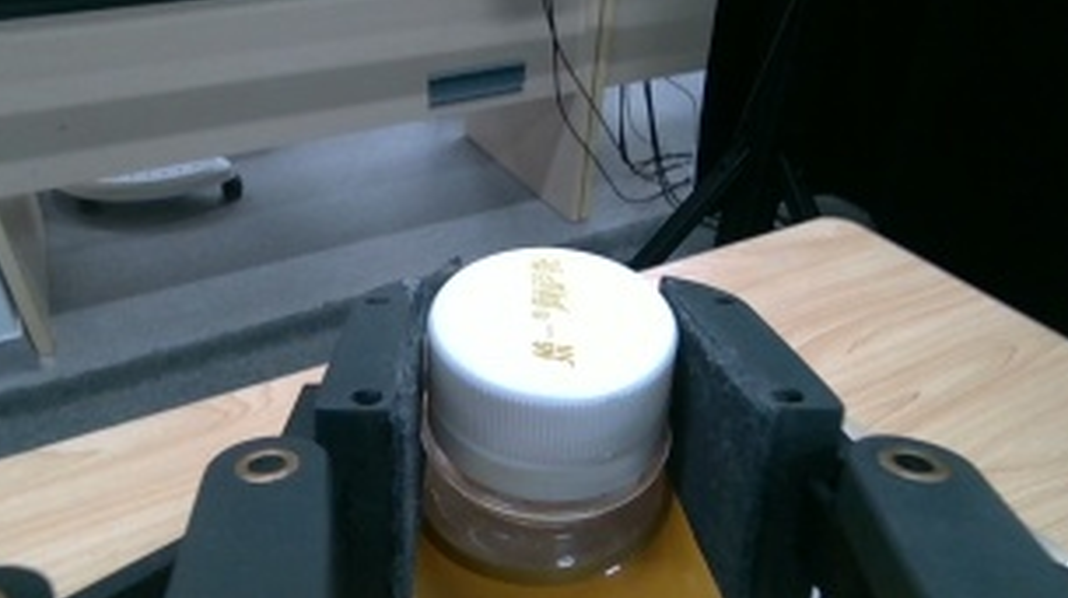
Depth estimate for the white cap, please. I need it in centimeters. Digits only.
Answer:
9.2
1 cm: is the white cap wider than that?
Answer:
Yes.
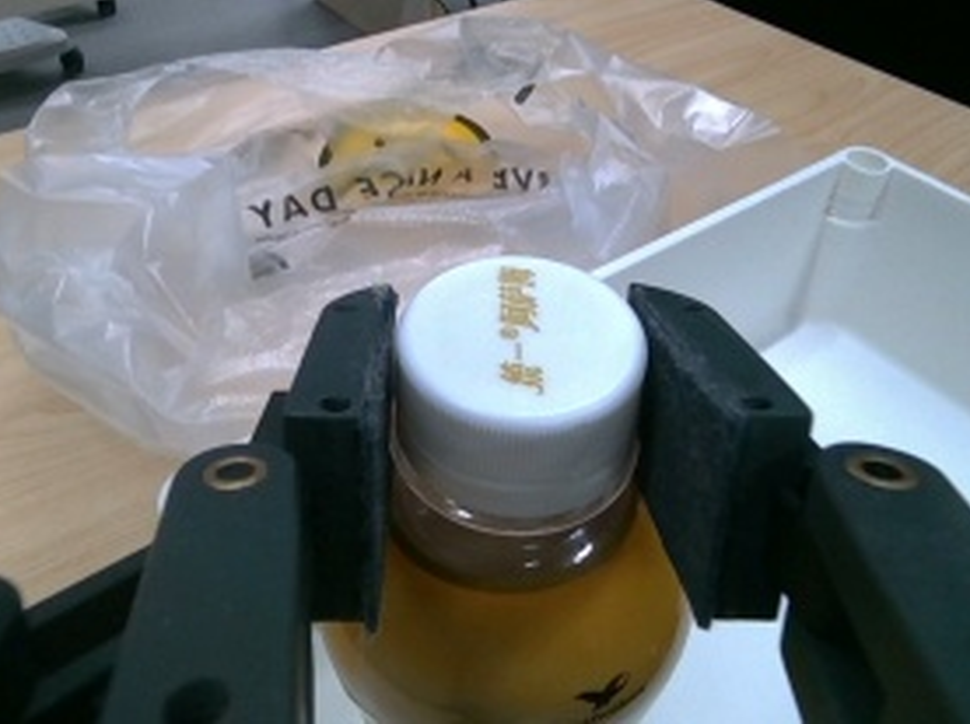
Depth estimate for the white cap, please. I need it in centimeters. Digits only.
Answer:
9.1
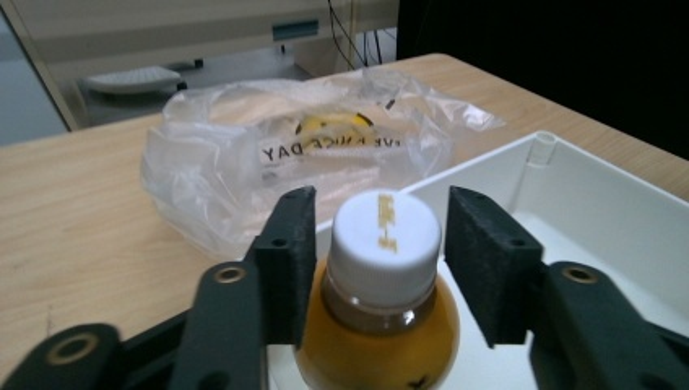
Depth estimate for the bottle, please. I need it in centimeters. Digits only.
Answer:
8.2
